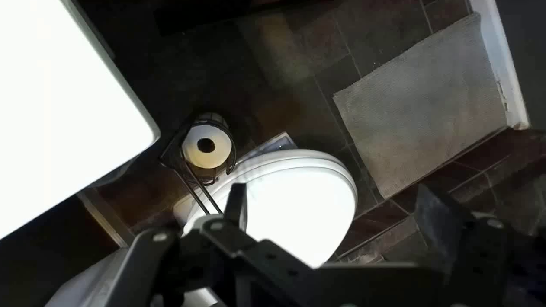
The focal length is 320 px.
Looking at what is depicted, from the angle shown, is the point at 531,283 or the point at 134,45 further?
the point at 134,45

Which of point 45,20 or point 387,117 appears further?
point 387,117

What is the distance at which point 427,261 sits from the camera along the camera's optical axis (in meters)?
1.19

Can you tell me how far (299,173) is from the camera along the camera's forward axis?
0.79m

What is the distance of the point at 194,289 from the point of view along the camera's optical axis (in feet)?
0.38

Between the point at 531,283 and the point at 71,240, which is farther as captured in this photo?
the point at 71,240

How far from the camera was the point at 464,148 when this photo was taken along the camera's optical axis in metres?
1.28

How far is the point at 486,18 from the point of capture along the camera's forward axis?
1.13 meters

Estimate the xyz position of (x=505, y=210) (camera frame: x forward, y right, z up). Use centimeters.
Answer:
(121.0, 88.9, -21.8)

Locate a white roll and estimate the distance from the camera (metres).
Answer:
(217, 156), 0.869 metres

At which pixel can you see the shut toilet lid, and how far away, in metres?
[298,205], 0.807 metres

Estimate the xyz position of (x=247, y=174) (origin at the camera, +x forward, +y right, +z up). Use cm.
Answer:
(79.5, -6.3, -5.3)

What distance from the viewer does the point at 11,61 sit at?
0.715 feet

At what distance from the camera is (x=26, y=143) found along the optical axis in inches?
9.07

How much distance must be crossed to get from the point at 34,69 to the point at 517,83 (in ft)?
4.76

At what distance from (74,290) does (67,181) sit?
604 millimetres

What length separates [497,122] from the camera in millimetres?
1275

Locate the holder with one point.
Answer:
(192, 192)

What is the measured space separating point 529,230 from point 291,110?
107.1 cm

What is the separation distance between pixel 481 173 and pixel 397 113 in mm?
372
